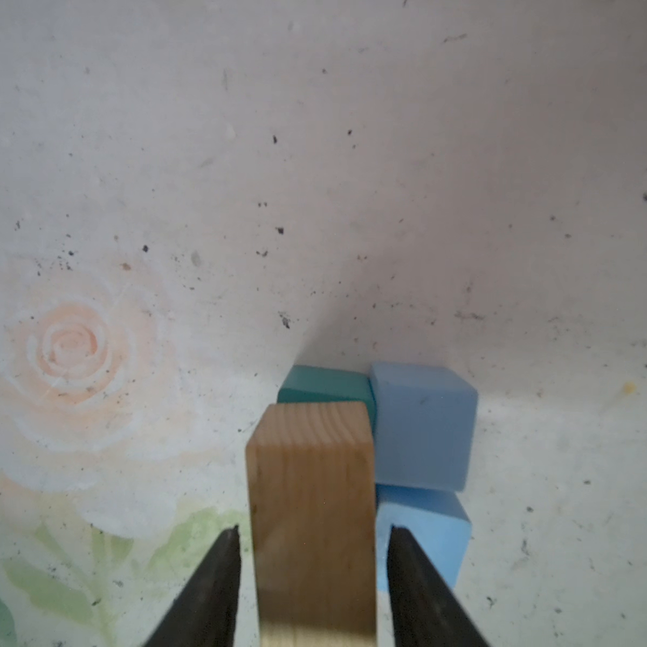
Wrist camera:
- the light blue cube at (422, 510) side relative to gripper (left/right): right
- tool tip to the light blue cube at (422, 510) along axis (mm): 16
